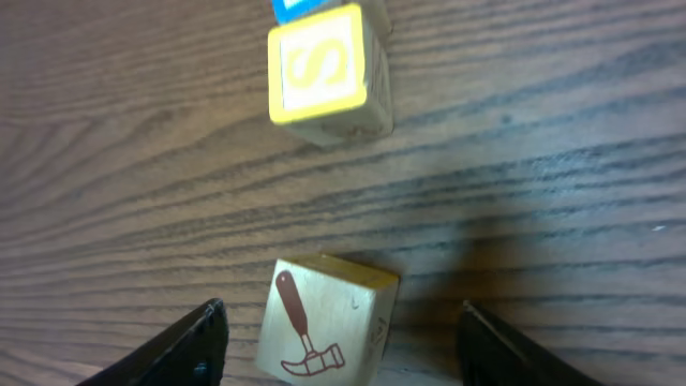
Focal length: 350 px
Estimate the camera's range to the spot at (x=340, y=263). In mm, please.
112 mm.
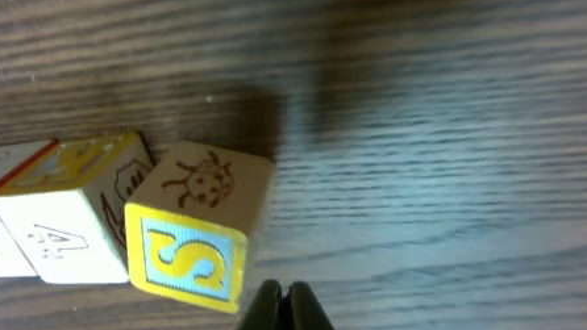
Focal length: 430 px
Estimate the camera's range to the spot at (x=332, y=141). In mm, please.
113 mm.
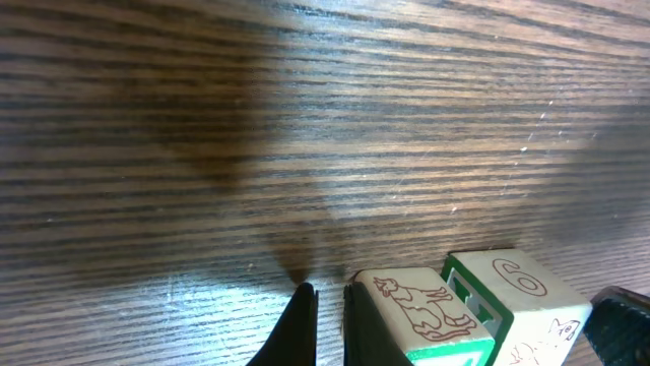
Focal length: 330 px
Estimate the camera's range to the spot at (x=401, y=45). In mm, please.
78 mm.
